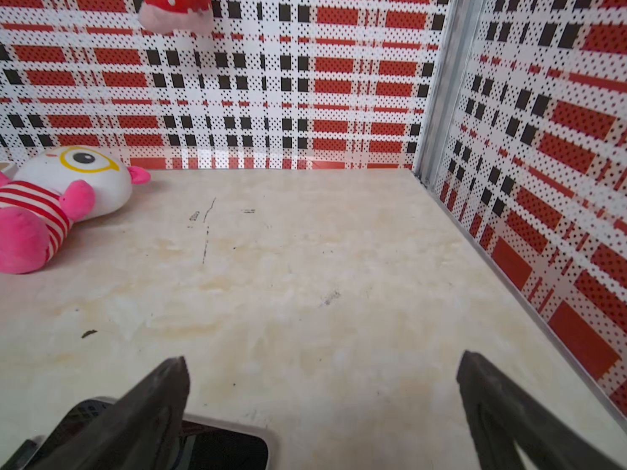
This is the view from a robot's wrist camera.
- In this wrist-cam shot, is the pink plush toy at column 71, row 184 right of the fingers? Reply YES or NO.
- NO
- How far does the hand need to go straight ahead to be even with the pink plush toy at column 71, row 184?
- 9.5 in
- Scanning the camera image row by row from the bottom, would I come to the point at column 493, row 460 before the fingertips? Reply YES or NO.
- YES
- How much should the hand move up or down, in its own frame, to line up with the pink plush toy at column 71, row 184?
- down: 0.9 in
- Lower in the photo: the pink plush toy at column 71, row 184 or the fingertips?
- the fingertips
